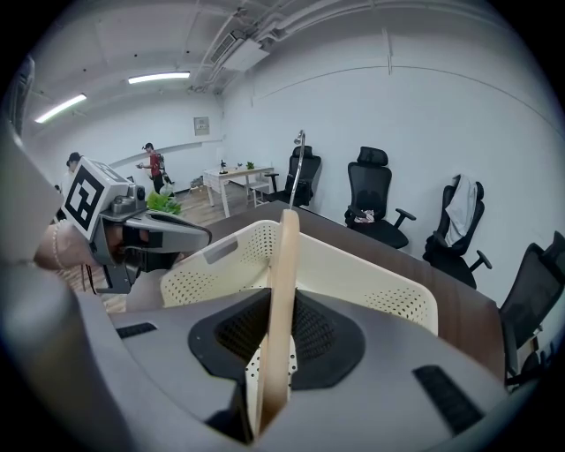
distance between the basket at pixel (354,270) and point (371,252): 27.2 centimeters
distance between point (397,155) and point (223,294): 174.8 centimeters
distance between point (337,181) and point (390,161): 69.6 centimeters
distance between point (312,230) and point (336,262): 31.2 centimeters
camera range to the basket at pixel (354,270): 20.9 centimeters
